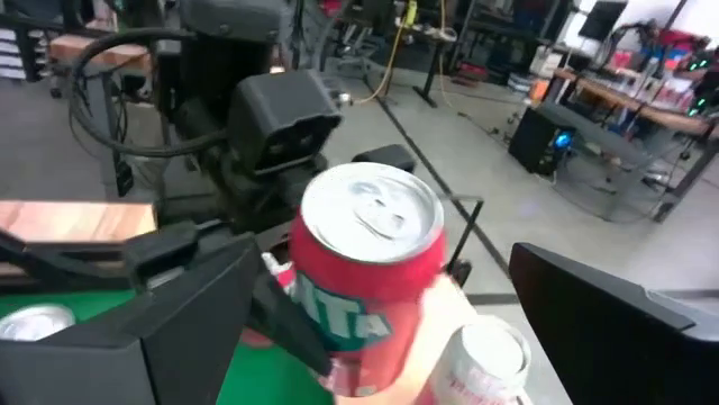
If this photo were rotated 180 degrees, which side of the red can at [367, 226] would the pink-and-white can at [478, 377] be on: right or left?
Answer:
Left
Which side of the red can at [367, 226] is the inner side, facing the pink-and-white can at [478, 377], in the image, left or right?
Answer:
Right
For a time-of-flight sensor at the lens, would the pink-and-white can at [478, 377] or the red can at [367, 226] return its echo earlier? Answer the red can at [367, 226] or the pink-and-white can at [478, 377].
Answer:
The red can
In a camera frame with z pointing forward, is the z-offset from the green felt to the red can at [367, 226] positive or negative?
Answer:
Negative
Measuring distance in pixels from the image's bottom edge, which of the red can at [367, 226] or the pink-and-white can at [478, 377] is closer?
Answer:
The pink-and-white can
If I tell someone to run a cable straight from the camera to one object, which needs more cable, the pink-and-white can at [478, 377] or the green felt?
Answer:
The green felt
